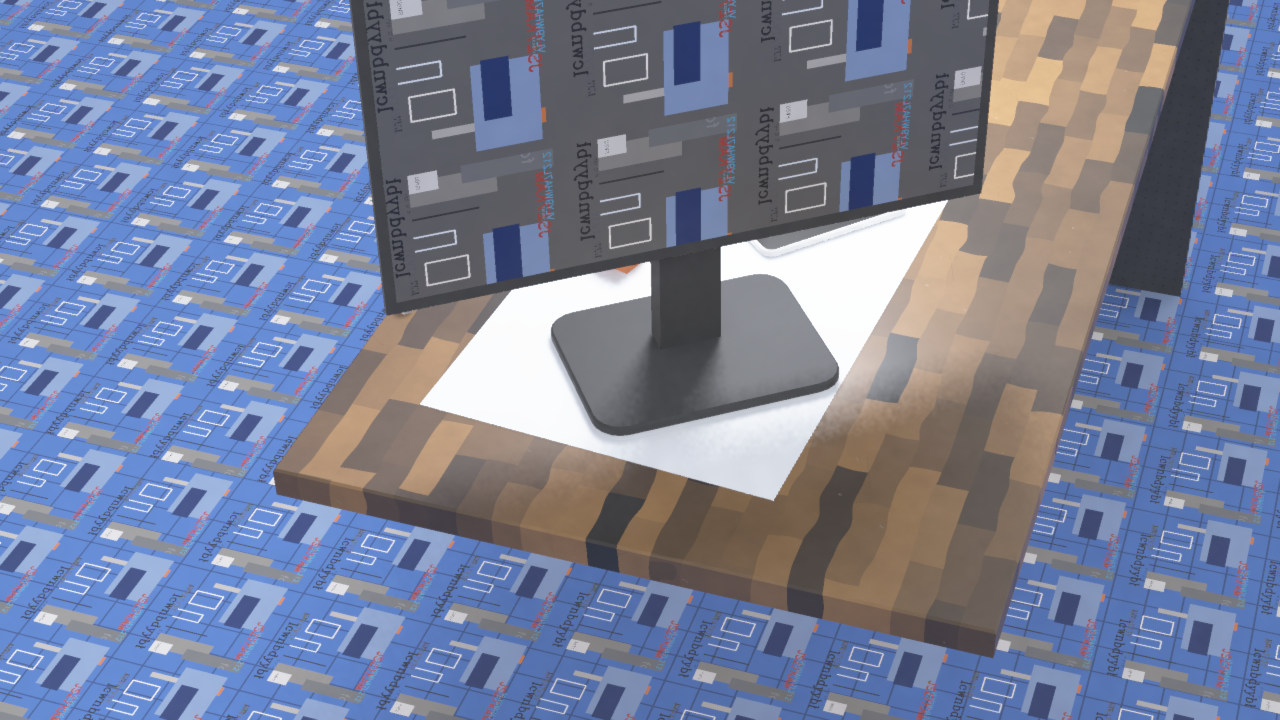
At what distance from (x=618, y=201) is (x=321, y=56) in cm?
218.4

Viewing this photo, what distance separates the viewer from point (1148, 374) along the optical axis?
10.172 ft

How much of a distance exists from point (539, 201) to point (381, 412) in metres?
0.241

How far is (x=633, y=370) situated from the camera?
1.868 meters

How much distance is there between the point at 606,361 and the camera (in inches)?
73.96

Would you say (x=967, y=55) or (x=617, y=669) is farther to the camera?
(x=617, y=669)

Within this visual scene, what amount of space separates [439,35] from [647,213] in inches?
9.94

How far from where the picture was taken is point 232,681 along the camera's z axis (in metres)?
2.667

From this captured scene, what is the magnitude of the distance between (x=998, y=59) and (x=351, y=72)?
5.780ft

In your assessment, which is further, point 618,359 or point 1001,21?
point 1001,21

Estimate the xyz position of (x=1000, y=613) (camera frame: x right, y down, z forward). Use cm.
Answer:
(27.1, 19.0, 164.6)

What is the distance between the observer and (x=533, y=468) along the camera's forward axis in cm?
178.6

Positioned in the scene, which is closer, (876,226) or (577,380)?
(577,380)

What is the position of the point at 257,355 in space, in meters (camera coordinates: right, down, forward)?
(-0.554, -0.007, 3.176)

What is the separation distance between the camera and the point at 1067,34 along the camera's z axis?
2321mm

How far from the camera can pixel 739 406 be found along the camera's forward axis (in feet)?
6.016

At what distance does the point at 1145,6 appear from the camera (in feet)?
7.758
